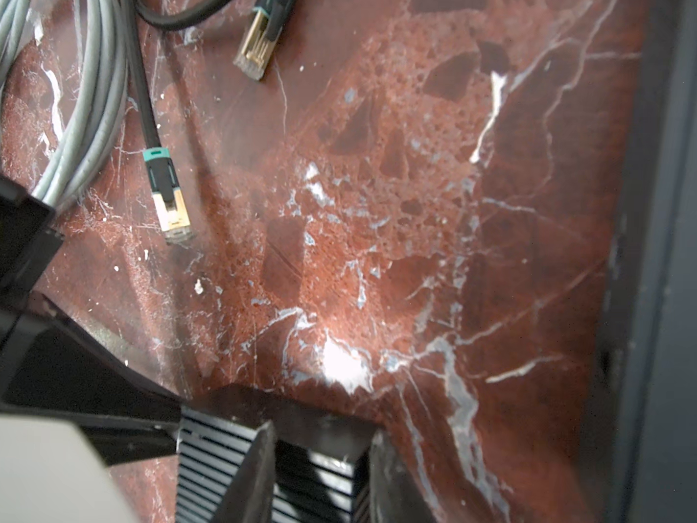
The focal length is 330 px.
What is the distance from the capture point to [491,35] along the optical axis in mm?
109

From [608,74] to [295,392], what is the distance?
13.5 centimetres

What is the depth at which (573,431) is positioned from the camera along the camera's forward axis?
0.095 m

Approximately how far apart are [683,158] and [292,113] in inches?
4.59

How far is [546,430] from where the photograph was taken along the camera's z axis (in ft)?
0.318

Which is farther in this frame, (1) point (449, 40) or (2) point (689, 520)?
(1) point (449, 40)

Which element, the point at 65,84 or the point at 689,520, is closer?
the point at 689,520

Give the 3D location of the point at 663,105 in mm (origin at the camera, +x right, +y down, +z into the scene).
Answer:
(64, -30, 74)

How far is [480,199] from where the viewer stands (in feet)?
0.351

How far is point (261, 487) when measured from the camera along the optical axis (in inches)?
2.81

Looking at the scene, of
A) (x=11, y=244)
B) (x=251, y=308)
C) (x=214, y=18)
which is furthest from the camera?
(x=214, y=18)

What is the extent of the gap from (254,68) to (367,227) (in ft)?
0.273

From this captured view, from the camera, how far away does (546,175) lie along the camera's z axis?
101 mm

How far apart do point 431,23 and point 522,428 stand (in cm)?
12.4

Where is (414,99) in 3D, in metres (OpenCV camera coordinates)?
(0.022, -0.053, 0.117)

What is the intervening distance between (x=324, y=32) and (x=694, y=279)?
0.134 m

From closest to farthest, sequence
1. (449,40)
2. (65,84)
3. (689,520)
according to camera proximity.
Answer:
(689,520), (449,40), (65,84)

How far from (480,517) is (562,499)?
0.022 meters

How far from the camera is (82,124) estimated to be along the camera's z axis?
6.99 inches

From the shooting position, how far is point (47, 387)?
0.083m

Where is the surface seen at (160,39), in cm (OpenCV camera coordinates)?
(-10.5, -11.6, 17.3)

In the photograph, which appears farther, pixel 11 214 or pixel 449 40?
pixel 449 40

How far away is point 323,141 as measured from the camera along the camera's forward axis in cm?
13.0
